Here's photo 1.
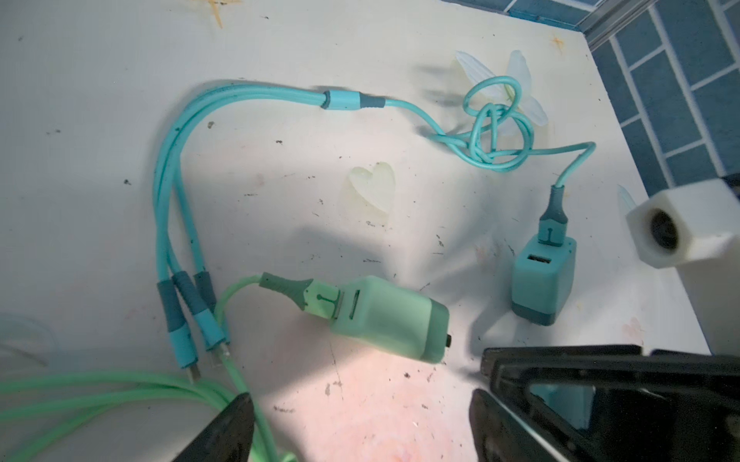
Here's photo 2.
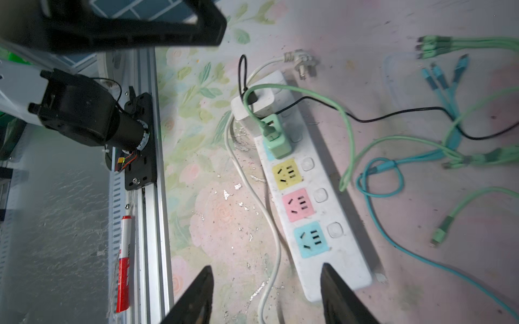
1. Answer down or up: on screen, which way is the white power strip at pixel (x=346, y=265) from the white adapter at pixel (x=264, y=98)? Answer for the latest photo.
down
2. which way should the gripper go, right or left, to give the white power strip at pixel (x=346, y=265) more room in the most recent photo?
left
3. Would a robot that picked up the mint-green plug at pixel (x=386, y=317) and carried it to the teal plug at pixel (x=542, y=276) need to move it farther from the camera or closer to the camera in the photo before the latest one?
farther
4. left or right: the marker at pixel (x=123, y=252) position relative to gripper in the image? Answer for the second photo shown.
left
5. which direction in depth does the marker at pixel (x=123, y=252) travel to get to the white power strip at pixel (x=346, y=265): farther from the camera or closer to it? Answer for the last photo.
closer
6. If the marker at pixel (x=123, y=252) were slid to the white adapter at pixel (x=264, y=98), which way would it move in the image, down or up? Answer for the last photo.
up
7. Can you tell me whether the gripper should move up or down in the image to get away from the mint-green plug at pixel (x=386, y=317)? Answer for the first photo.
down
